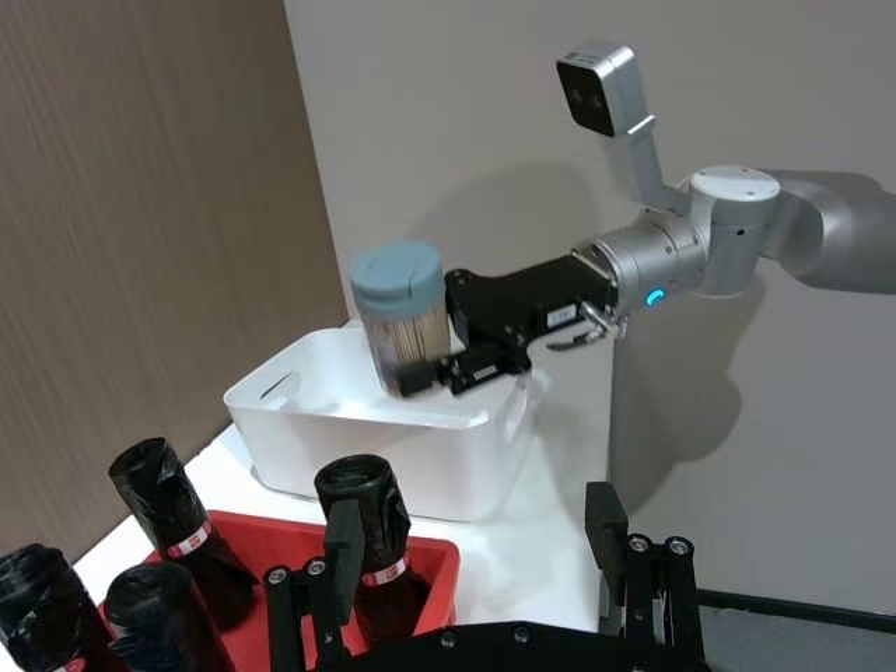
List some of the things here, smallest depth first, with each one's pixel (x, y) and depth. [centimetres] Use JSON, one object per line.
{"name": "black plastic-wrapped bottle", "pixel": [157, 615], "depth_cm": 26.4}
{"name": "black plastic-wrapped bottle", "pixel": [49, 620], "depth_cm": 30.0}
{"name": "black plastic-wrapped bottle", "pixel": [389, 599], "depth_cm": 36.0}
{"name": "black plastic-wrapped bottle", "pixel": [150, 476], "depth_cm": 37.5}
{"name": "red plastic tray", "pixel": [262, 543], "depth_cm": 45.2}
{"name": "white plastic bin", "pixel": [321, 399], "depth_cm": 71.6}

